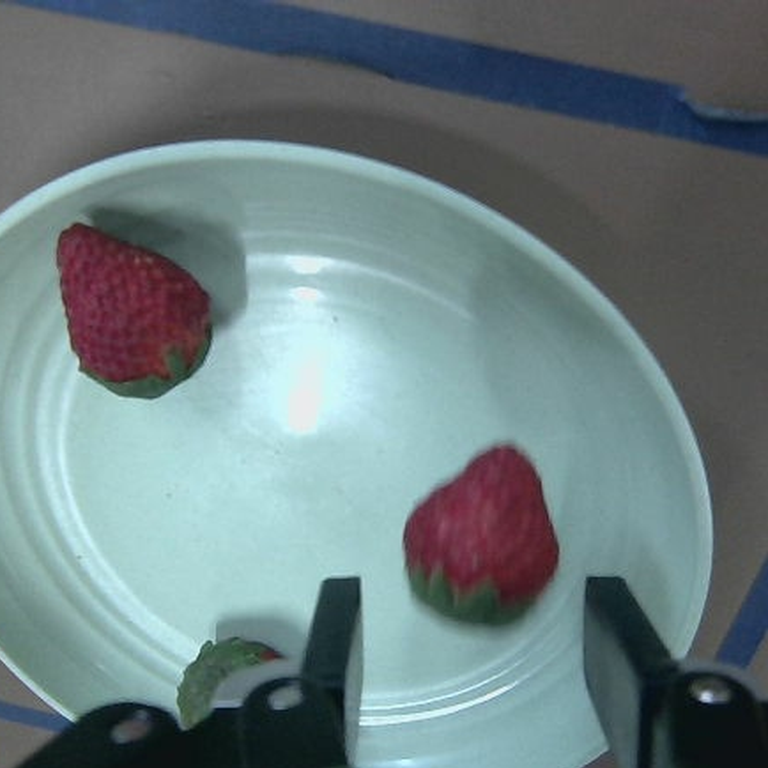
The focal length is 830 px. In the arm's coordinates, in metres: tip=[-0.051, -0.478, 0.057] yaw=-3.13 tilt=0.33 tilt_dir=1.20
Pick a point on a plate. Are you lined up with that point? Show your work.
Plate: pixel (399, 331)
Going straight down, the gripper lands at: (489, 501)
Gap right in the image: about -0.022 m
Gap up in the image: about 0.039 m
Image right, in the arm's axes = (cos(yaw), sin(yaw)) = (cos(-3.13), sin(-3.13)) = (-1.000, -0.012)
Image up, in the arm's axes = (-sin(yaw), cos(yaw)) = (0.012, -1.000)
Move = gap right * image right + gap up * image up = -0.022 * (-1.000, -0.012) + 0.039 * (0.012, -1.000) = (0.022, -0.039) m
New position = tip + move = (-0.051, -0.478) + (0.022, -0.039) = (-0.029, -0.517) m
Distance to move = sqrt(0.022^2 + (-0.039)^2) = 0.045 m
Lined up (within 0.02 m)? 0.045 >= 0.02, so no
